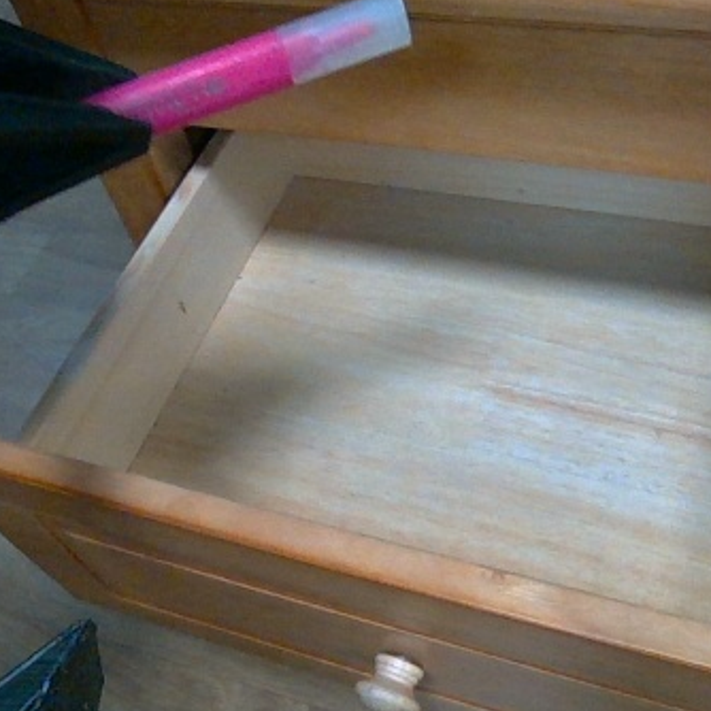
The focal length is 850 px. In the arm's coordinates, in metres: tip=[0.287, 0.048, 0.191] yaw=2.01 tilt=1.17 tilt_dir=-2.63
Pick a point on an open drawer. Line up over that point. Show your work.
Open drawer: pixel (384, 592)
Going straight down, the gripper lands: below the image
Error right in the image ≈ -0.024 m
Error up in the image ≈ 0.080 m
Image right, in the arm's axes = (cos(yaw), sin(yaw)) = (cos(2.01), sin(2.01)) = (-0.425, 0.905)
Image up, in the arm's axes = (-sin(yaw), cos(yaw)) = (-0.905, -0.425)
Move = error right × image right + error up × image up = -0.024 × (-0.425, 0.905) + 0.080 × (-0.905, -0.425) = (-0.062, -0.056) m
Goal = tip + move = (0.287, 0.048) + (-0.062, -0.056) = (0.225, -0.008) m
Distance to move = √((-0.062)² + (-0.056)²) = 0.084 m
Lined up before moving (within 0.02 m)? 0.084 ≥ 0.02, so no
